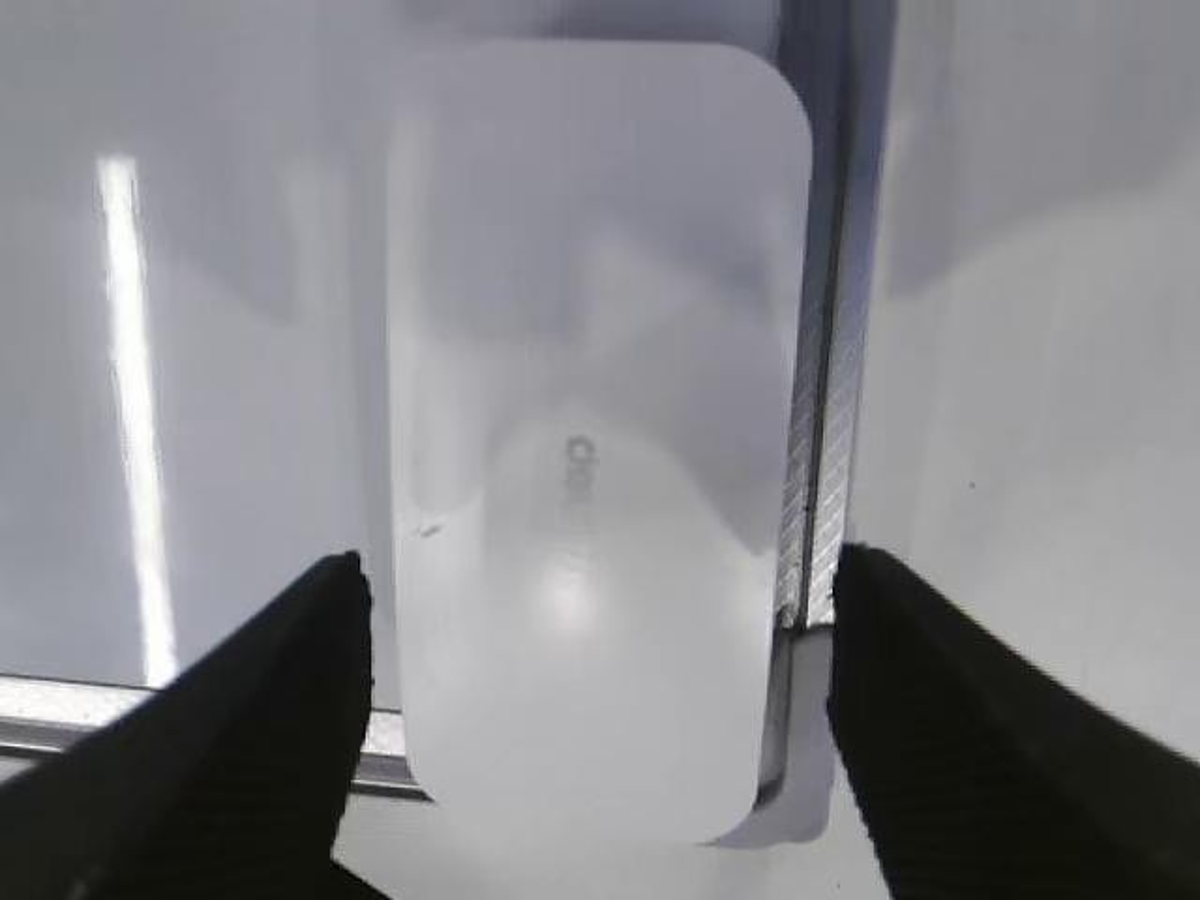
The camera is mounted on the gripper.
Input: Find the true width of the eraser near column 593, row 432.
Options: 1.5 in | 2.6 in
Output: 2.6 in
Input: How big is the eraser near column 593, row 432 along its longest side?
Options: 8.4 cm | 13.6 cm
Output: 13.6 cm
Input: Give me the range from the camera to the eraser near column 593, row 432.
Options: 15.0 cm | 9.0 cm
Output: 15.0 cm
